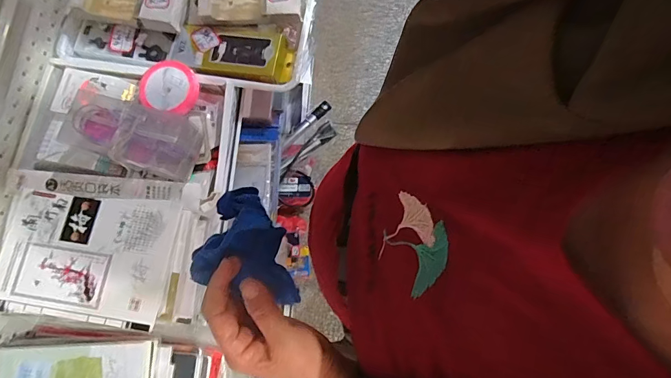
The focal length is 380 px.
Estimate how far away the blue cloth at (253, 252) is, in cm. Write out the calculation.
Endpoints: (237, 188), (237, 292)
True size ≈ 9.8 cm
Size in pixels = 292 − 188 = 104 px
Depth = focal length × true size ÷ size in pixels = 380 × 9.8 ÷ 104 = 35.8 cm
